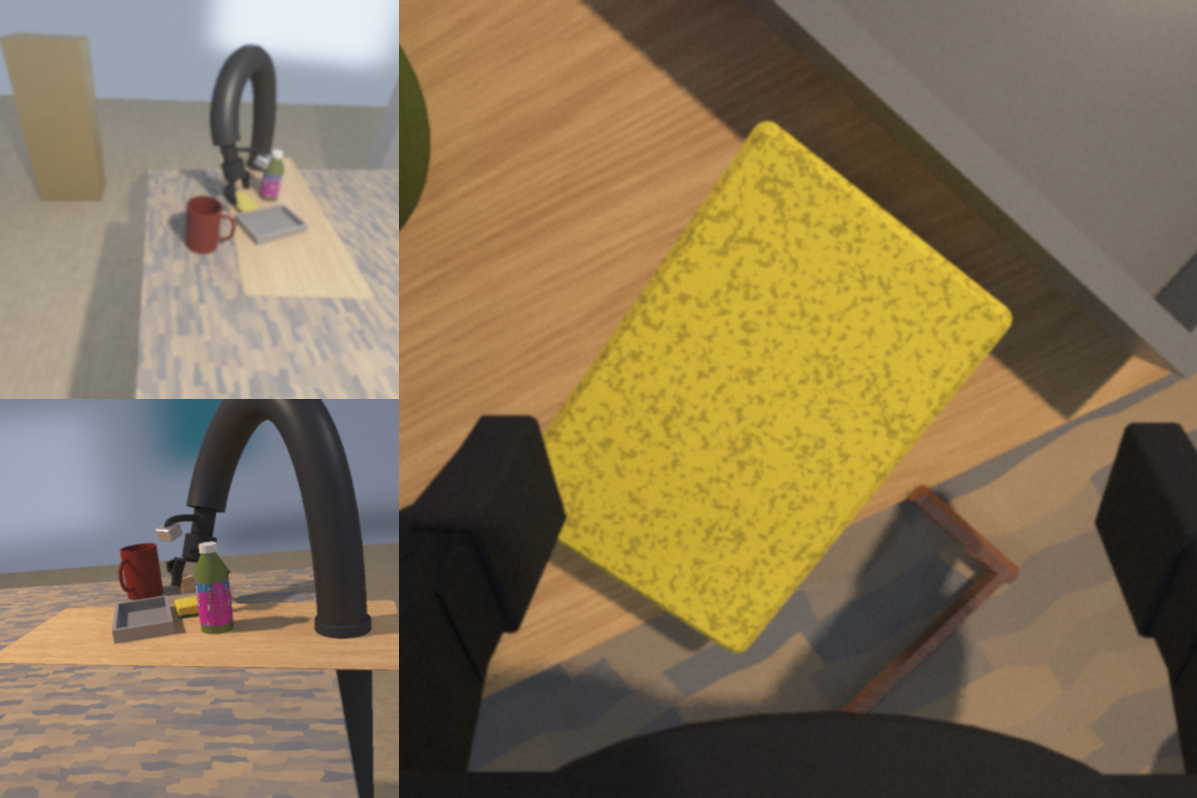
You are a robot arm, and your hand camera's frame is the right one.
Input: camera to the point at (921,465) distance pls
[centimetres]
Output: about 16.2 centimeters
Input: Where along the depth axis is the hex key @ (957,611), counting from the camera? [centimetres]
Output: about 16.6 centimeters
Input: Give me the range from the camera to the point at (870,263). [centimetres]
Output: about 12.8 centimeters
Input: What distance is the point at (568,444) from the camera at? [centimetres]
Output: about 13.8 centimeters
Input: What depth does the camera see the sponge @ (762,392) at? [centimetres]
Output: about 13.4 centimeters
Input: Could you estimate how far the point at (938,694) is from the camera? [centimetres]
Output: about 17.8 centimeters
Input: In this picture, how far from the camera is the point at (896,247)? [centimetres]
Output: about 12.7 centimeters
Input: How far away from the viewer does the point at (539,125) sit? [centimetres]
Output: about 14.8 centimeters
